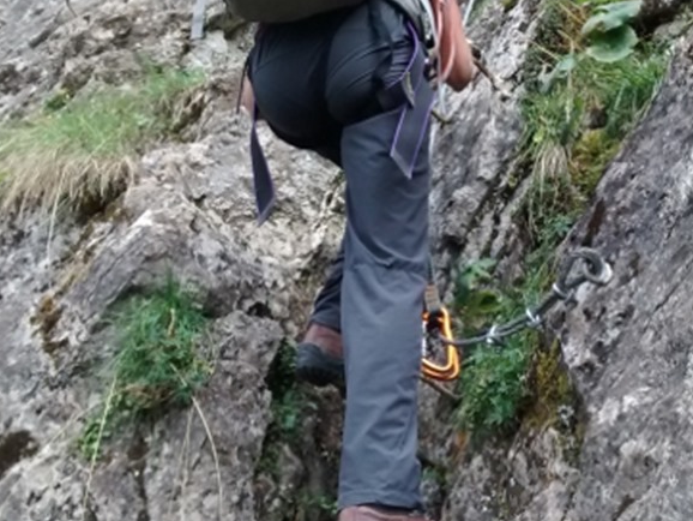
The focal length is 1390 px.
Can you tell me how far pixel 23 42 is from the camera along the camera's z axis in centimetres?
759

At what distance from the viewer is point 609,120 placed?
4.60 meters

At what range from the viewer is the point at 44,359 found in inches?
196

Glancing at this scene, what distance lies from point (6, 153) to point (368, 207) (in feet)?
9.31

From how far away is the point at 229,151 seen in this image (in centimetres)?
571

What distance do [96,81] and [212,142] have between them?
4.25ft

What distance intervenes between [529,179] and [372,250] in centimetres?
103

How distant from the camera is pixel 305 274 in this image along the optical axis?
5.20m

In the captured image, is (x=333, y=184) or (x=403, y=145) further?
(x=333, y=184)

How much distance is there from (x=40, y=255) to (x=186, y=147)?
29.8 inches

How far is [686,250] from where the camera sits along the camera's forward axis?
367 cm

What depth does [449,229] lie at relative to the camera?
4837mm

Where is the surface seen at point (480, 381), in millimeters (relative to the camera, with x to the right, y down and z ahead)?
(399, 359, 4150)

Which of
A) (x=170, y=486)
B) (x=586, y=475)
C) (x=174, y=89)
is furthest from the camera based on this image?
(x=174, y=89)

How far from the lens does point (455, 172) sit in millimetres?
5051

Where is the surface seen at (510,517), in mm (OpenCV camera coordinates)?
(447, 701, 3805)

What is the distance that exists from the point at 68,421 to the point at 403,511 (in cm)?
165

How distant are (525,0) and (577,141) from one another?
1104 mm

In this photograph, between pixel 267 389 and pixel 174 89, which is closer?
pixel 267 389

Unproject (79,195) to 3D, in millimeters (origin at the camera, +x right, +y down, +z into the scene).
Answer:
(-1078, -265, 5627)

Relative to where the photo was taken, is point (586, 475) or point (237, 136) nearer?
point (586, 475)

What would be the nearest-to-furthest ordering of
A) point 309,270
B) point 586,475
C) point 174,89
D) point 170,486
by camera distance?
point 586,475, point 170,486, point 309,270, point 174,89

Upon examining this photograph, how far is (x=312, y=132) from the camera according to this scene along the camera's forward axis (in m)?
4.09
